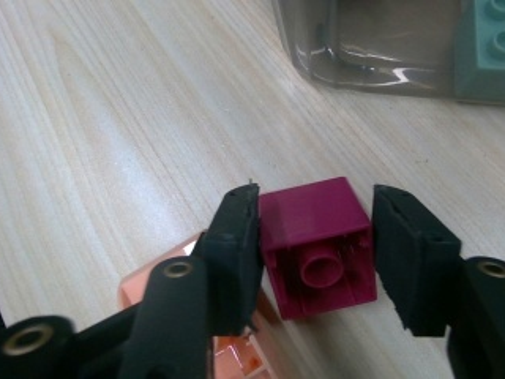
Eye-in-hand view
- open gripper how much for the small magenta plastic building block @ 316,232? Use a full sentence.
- The small magenta plastic building block @ 316,232 has a width of 1.0 inches.
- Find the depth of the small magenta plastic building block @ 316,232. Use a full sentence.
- From where the picture was taken, the small magenta plastic building block @ 316,232 is about 3.3 inches away.
